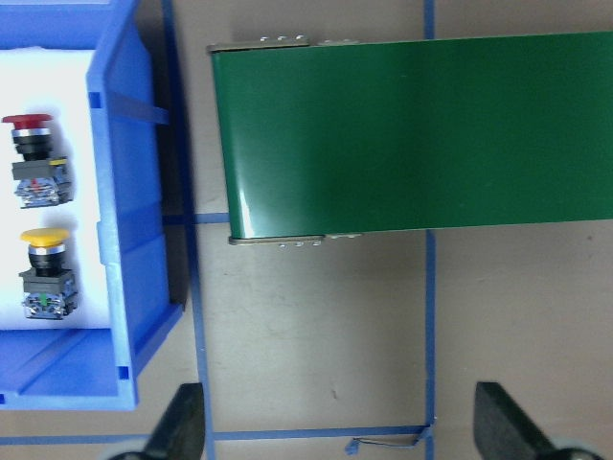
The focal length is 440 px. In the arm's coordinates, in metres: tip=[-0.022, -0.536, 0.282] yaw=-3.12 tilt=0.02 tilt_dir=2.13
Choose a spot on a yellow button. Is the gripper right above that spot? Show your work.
Yellow button: pixel (39, 237)
Going straight down, the gripper lands at: (320, 251)
Gap right in the image ≈ -0.244 m
Gap up in the image ≈ 0.029 m
Image right, in the arm's axes = (cos(yaw), sin(yaw)) = (cos(-3.12), sin(-3.12)) = (-1.000, -0.022)
Image up, in the arm's axes = (-sin(yaw), cos(yaw)) = (0.022, -1.000)
Move = gap right × image right + gap up × image up = -0.244 × (-1.000, -0.022) + 0.029 × (0.022, -1.000) = (0.245, -0.024) m
New position = tip + move = (-0.022, -0.536) + (0.245, -0.024) = (0.223, -0.560) m
Distance to move = √(0.245² + (-0.024)²) = 0.246 m
Lined up (within 0.02 m)? 0.246 ≥ 0.02, so no
